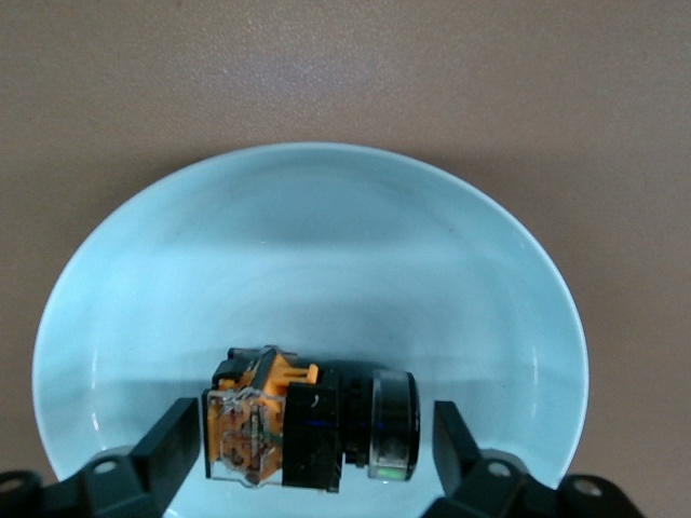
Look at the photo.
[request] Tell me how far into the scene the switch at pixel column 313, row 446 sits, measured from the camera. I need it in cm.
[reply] roughly 13.0 cm
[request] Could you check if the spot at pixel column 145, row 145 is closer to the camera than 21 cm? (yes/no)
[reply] yes
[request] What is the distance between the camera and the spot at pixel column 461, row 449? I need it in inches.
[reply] roughly 4.7 in
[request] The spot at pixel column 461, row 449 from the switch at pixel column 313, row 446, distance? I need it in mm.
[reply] roughly 45 mm
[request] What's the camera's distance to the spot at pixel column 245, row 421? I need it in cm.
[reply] roughly 12.9 cm
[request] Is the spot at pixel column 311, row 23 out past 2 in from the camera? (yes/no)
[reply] yes
